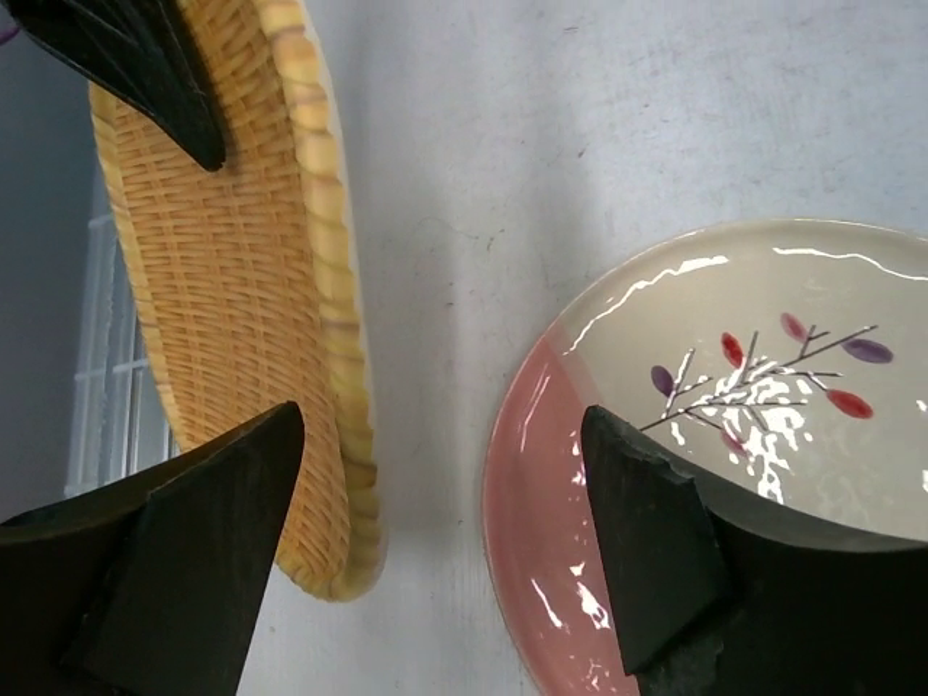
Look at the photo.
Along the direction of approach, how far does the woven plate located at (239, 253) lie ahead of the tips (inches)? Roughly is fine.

3

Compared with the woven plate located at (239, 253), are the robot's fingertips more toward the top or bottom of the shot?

Bottom.

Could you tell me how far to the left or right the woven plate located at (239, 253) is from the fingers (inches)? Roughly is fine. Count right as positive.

-3

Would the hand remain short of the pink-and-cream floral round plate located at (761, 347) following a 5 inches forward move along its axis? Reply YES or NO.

NO.

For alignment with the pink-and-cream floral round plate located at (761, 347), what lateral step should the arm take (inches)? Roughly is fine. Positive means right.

5

